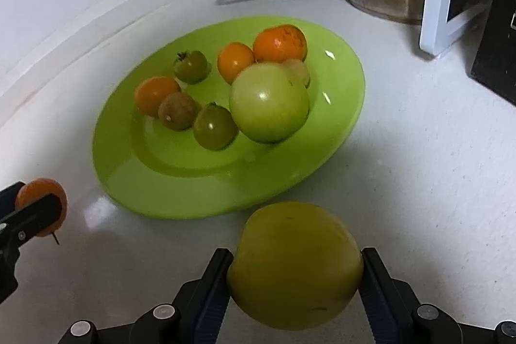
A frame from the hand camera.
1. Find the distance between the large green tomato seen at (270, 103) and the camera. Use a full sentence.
From the viewpoint of this photo, the large green tomato seen at (270, 103) is 6.5 inches away.
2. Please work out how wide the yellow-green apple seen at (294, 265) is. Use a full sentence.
In reality, the yellow-green apple seen at (294, 265) is 1.7 inches wide.
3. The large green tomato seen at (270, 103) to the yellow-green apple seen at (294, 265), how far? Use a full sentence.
The straight-line distance between the large green tomato seen at (270, 103) and the yellow-green apple seen at (294, 265) is 4.0 inches.
